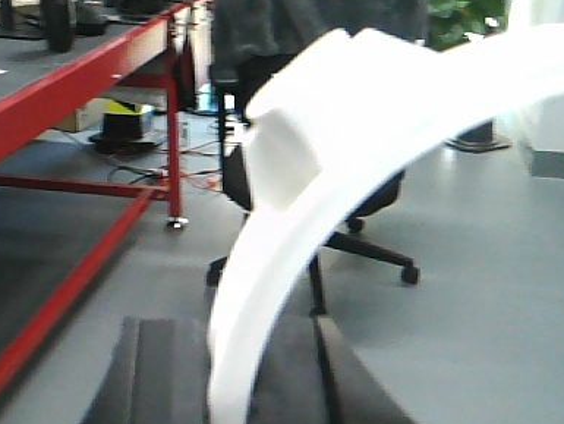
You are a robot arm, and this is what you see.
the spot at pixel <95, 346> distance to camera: 2.0m
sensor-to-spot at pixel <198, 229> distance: 2.6m
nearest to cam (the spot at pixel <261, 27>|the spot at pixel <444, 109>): the spot at pixel <444, 109>
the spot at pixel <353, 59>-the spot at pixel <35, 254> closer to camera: the spot at pixel <353, 59>
